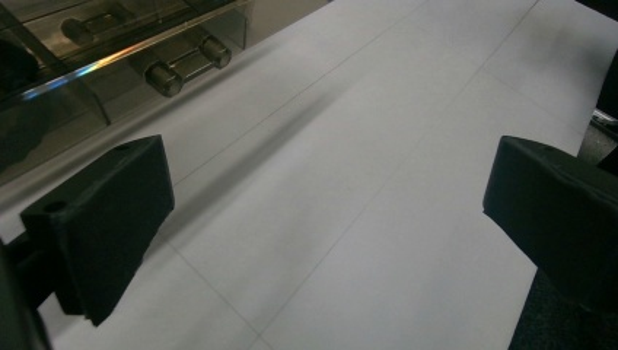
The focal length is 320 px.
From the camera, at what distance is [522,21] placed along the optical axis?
365 millimetres

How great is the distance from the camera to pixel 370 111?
0.242 m

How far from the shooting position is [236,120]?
0.214 m

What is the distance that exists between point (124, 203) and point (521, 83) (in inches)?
13.85

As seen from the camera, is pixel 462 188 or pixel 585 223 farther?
pixel 462 188

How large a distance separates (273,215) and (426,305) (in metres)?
0.099

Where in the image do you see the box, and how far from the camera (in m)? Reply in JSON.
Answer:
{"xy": [66, 80], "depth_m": 0.095}

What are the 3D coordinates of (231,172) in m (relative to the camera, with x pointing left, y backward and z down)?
(0.047, -0.193, -0.001)

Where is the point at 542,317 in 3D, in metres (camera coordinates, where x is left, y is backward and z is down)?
(-0.144, -0.192, 0.088)

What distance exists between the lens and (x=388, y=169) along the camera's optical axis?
0.217 m

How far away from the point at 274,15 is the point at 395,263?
0.149 metres

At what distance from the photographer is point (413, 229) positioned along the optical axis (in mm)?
197

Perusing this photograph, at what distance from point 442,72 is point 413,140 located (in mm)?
96

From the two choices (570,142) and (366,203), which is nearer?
(366,203)

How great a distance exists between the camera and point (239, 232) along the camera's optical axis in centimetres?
17.4

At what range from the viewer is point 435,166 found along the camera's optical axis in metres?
0.227

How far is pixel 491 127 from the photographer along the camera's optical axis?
262mm

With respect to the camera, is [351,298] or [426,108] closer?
[351,298]
